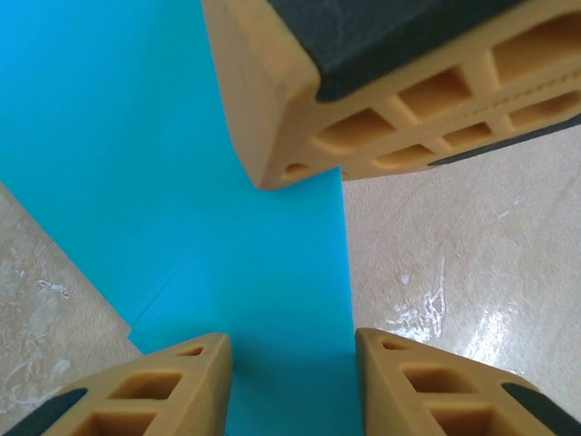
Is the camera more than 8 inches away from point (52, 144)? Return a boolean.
False

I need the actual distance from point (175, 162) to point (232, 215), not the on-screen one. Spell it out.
One inch.

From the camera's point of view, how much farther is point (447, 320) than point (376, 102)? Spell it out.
Three inches.

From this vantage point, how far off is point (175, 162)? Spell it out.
Four inches.

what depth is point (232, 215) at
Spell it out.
Four inches.

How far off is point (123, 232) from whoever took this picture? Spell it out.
Four inches.

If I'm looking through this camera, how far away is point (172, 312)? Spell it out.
Four inches.

